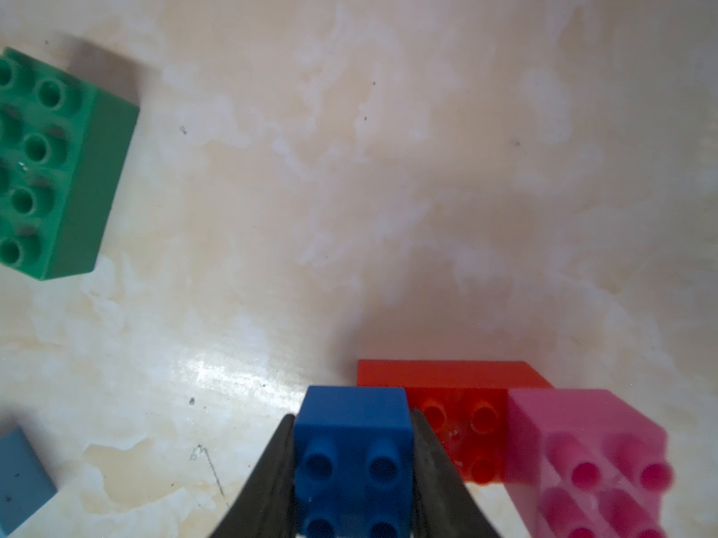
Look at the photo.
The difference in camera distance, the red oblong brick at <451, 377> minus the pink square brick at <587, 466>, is 2.4cm.
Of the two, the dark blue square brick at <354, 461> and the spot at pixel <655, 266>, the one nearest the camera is the dark blue square brick at <354, 461>.
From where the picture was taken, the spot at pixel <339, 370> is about 11.2cm away.
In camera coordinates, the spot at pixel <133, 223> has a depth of 10.6cm.
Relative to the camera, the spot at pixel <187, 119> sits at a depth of 10.1cm.
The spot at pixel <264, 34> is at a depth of 9.6cm.
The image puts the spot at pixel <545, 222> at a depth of 10.3cm.
